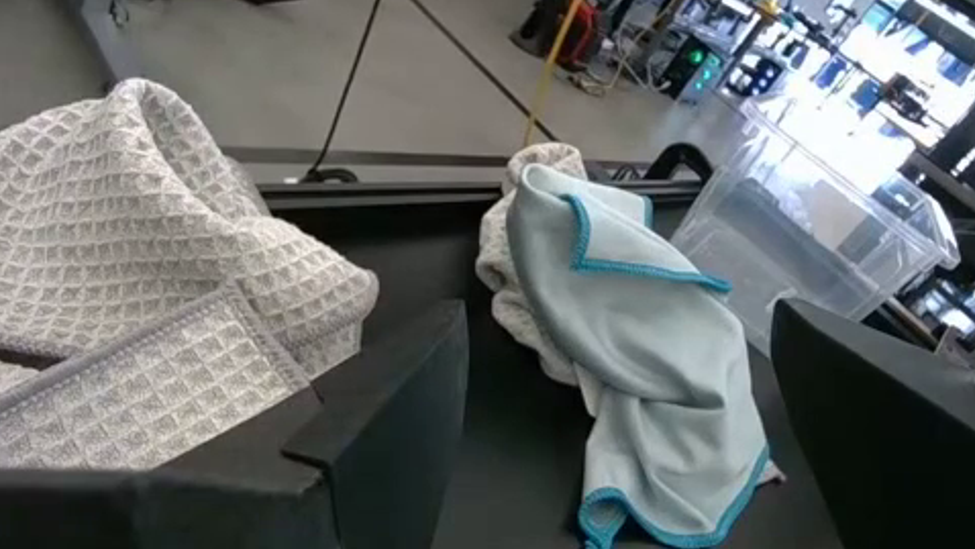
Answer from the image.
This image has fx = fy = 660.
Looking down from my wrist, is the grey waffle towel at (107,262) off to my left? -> yes
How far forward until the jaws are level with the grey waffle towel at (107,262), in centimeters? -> 10.5 cm
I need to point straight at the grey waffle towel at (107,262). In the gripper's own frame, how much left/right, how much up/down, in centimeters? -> 16.1 cm left; 3.1 cm down
